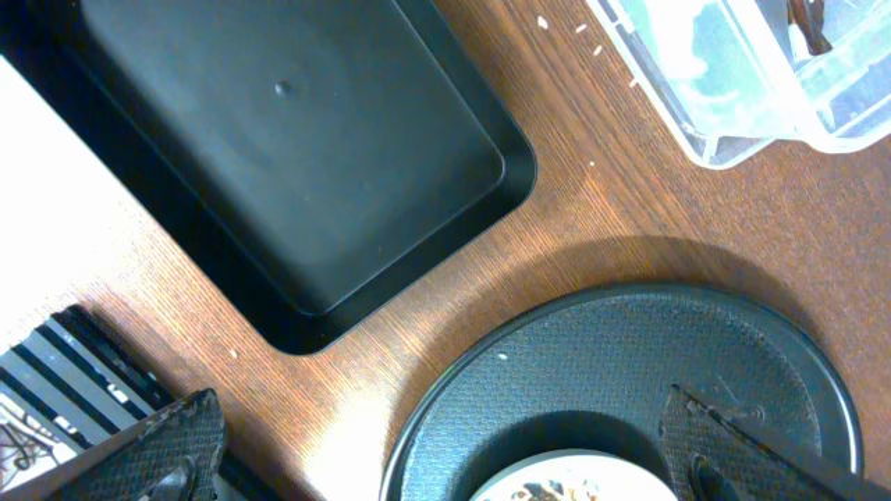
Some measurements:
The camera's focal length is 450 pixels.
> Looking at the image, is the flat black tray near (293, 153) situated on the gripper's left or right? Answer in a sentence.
For alignment with the flat black tray near (293, 153), the direction of travel is left.
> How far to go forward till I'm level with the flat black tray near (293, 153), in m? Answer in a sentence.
The forward offset of the flat black tray near (293, 153) from the gripper's fingertips along the approach axis is 0.209 m.
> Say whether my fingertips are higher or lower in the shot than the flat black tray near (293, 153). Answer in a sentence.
The fingertips are lower in the shot.
